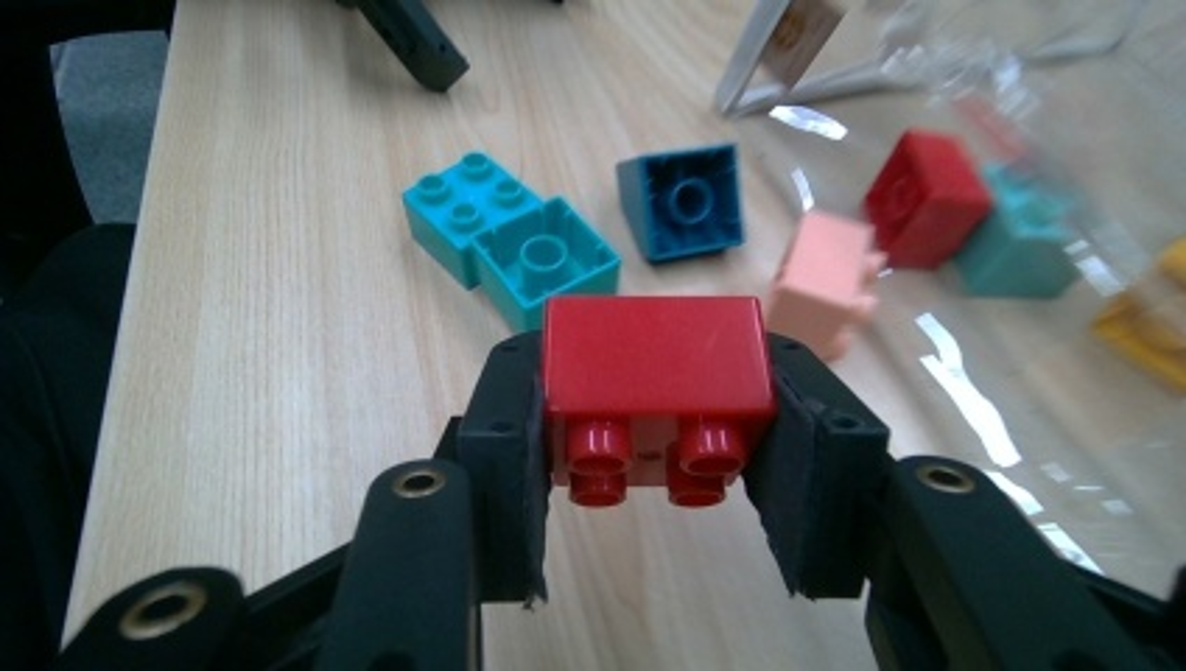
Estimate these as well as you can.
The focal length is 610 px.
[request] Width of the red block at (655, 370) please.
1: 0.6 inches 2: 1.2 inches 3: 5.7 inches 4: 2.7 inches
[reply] 2
